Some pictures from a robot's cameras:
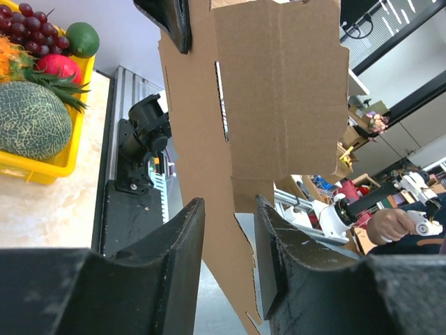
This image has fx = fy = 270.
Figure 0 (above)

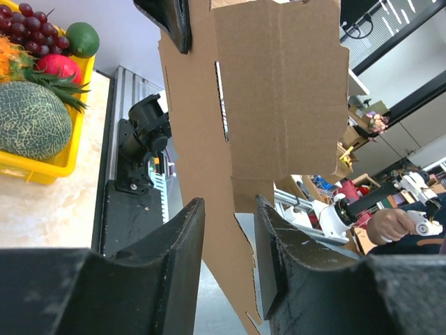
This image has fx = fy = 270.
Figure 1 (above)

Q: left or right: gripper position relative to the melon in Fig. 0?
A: right
